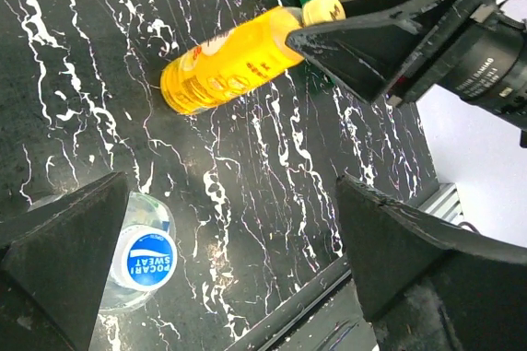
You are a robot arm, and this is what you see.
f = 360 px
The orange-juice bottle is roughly 5 centimeters across.
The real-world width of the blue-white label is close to 2 centimeters.
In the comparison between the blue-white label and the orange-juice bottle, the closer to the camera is the blue-white label.
